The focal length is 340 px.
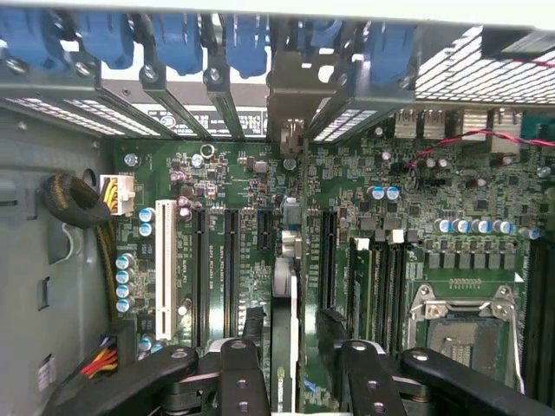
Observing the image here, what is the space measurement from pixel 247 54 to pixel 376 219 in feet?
0.51

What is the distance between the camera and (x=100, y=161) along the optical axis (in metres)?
0.21

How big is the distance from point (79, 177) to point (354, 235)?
167 millimetres

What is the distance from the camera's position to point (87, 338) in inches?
7.78

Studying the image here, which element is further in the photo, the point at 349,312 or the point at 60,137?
the point at 349,312

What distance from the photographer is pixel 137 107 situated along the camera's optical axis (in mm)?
139

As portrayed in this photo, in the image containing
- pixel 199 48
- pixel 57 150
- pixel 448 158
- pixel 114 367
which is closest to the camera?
pixel 199 48

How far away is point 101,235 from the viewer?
0.21 meters

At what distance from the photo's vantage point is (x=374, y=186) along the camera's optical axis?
221 mm

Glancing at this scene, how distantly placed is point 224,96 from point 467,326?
0.22 meters

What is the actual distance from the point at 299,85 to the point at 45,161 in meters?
0.13

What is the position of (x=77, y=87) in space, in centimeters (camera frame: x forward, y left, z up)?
(10.7, 6.3, 4.0)

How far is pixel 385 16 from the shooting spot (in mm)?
69

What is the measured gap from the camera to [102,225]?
0.20 metres

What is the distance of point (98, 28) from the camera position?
0.09 metres

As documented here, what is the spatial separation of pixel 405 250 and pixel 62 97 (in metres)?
0.20

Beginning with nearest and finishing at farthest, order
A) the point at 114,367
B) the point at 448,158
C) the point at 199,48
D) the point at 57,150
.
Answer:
1. the point at 199,48
2. the point at 57,150
3. the point at 114,367
4. the point at 448,158

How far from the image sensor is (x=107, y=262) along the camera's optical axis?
21.2 centimetres

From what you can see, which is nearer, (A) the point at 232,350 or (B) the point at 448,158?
(A) the point at 232,350

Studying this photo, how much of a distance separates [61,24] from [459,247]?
23.8cm

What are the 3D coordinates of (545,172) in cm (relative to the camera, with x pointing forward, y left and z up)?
(22.6, -18.0, 2.6)

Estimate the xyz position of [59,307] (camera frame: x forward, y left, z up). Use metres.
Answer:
(0.172, 0.111, -0.049)
